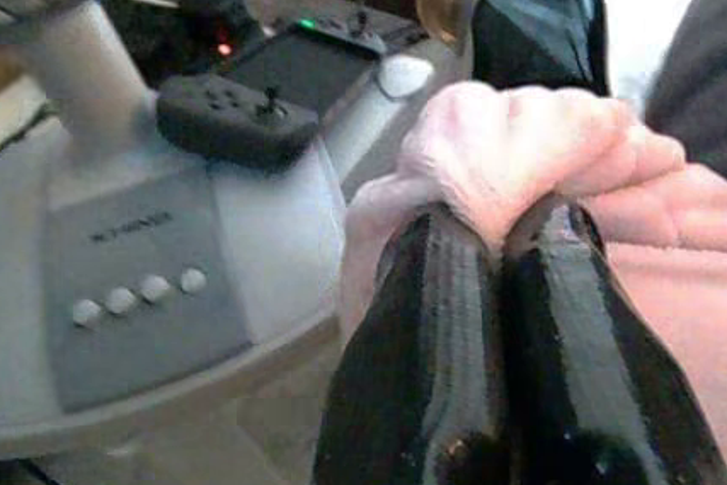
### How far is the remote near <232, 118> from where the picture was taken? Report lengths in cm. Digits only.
40.8

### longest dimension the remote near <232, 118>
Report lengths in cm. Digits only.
9.4

